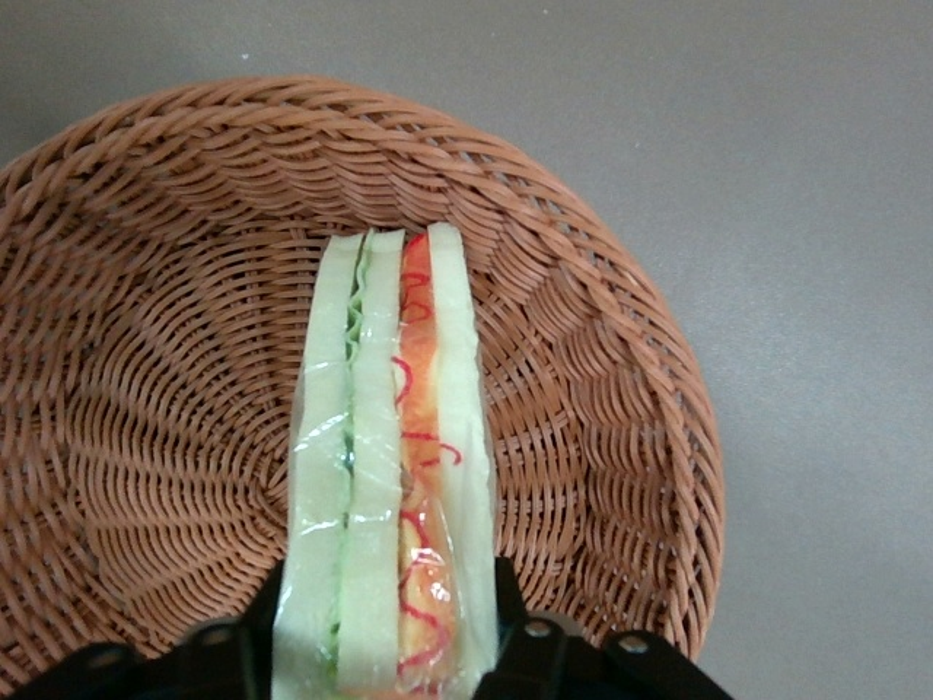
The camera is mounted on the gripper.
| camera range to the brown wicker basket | 21.8cm |
